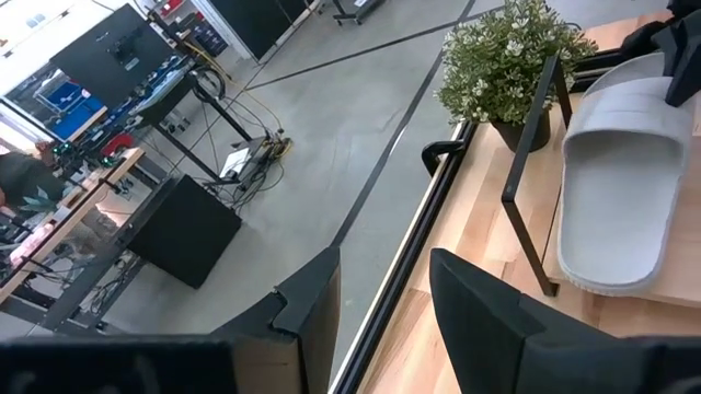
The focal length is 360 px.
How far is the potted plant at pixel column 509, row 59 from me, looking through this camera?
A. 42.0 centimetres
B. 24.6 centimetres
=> A. 42.0 centimetres
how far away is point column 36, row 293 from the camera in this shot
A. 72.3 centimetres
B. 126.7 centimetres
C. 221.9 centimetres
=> C. 221.9 centimetres
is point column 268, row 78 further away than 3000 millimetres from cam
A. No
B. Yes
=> B. Yes
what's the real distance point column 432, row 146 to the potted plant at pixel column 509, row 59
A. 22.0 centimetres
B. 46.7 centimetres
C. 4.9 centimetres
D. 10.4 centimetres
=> A. 22.0 centimetres
